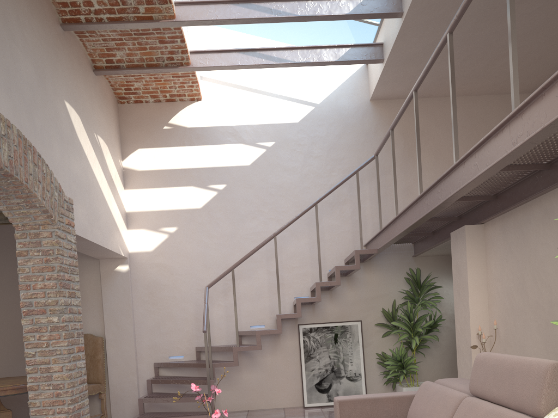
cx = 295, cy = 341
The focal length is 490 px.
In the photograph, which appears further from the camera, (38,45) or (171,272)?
(171,272)

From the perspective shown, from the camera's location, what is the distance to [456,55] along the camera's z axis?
589 centimetres

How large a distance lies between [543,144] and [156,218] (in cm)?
516

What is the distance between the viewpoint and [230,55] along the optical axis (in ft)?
19.5

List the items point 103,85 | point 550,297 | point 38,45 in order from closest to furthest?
point 550,297
point 38,45
point 103,85

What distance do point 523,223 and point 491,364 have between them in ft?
6.23

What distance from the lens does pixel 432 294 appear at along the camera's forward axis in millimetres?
6509

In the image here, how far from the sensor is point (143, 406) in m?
6.05

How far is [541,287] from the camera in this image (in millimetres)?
3797

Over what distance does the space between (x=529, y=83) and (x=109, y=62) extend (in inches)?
215

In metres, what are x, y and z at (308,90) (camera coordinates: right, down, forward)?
(0.18, -3.52, 6.92)

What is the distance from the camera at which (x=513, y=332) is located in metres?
4.30

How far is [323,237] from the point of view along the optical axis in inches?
275

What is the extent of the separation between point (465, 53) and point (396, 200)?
7.29 feet

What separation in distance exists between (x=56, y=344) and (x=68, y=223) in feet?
3.92

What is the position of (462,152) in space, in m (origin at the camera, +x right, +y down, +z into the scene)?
(2.37, -2.68, 7.04)

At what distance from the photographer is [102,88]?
20.2ft

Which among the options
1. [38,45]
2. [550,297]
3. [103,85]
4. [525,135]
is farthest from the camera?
[103,85]

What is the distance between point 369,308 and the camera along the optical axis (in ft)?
23.1

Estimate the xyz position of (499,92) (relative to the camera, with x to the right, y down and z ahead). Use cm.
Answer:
(288, -351, 697)

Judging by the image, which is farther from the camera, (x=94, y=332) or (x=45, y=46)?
(x=94, y=332)

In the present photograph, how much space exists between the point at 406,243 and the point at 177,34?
3.81 m

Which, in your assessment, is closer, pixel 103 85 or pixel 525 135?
pixel 525 135
